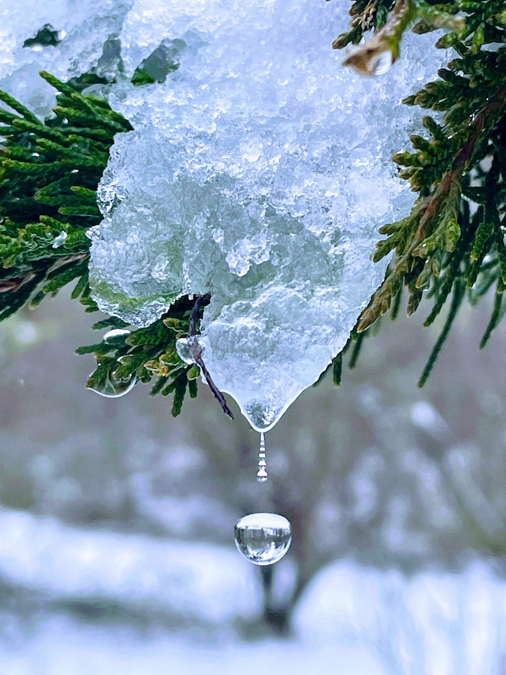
The overall length of the brown twig stub located at (x=199, y=351) works out to 0.4 inches.
The distance of the small droplet chain located at (x=262, y=461) from the water droplet located at (x=112, y=381) is about 0.6 inches.
The estimated distance from the droplet teardrop shape located at (x=263, y=537) to the brown twig stub located at (x=199, y=351) is 0.9 inches.
